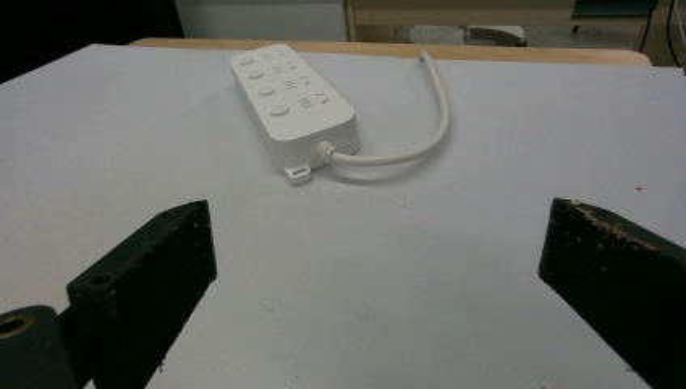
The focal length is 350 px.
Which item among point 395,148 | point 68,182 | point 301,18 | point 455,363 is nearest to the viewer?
point 455,363

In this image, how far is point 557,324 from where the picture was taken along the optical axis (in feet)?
0.519

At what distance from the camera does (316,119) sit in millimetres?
260

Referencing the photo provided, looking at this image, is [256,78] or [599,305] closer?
[599,305]

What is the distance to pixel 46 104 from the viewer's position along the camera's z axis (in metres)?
0.458

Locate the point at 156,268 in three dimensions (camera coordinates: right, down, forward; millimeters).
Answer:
(-36, 14, 68)

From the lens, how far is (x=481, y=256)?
192 millimetres

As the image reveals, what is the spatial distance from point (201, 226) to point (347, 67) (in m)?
0.355

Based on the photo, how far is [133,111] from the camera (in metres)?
0.399

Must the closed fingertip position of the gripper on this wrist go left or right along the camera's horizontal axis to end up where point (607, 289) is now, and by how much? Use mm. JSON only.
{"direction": "right", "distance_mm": 48}

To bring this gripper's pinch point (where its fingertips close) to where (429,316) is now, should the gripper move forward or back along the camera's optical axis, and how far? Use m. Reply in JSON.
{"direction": "forward", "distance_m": 0.056}

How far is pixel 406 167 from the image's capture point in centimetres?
25.9

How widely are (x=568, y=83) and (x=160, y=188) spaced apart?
37.0cm

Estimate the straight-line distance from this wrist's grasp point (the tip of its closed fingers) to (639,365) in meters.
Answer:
0.071

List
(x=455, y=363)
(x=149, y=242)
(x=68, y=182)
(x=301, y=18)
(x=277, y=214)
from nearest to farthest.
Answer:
(x=149, y=242)
(x=455, y=363)
(x=277, y=214)
(x=68, y=182)
(x=301, y=18)

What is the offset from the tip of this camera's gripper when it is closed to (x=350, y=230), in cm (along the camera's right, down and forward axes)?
(-0.4, 1.6, 10.7)

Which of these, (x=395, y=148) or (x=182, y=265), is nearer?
(x=182, y=265)

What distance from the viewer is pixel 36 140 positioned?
380 millimetres

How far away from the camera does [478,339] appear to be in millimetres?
157

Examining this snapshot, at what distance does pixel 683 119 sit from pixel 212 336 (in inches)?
14.09

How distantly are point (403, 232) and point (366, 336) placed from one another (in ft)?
0.226

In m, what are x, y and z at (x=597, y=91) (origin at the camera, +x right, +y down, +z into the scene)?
(0.227, -0.091, 0.309)

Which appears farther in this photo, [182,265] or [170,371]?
[170,371]

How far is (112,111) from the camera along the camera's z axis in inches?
16.16

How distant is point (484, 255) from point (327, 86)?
18.6cm

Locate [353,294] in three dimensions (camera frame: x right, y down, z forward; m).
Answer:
(0.006, 0.052, 0.183)

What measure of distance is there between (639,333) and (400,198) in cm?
17.0
